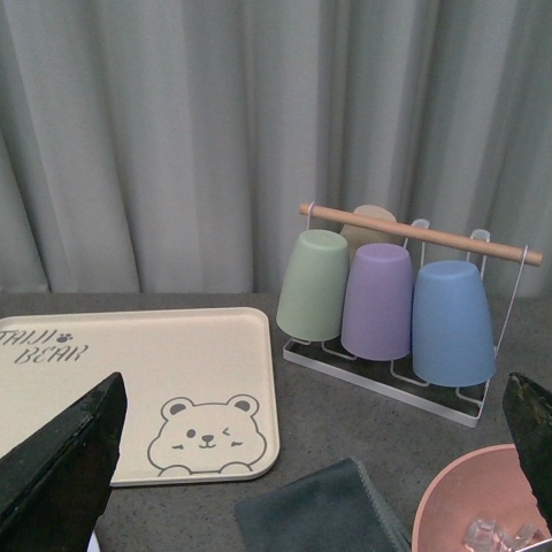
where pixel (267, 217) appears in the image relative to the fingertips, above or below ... above
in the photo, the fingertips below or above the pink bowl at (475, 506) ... above
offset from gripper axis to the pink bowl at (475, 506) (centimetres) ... 14.5 to the right and 24.4 down
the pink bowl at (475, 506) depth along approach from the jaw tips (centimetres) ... 13.3
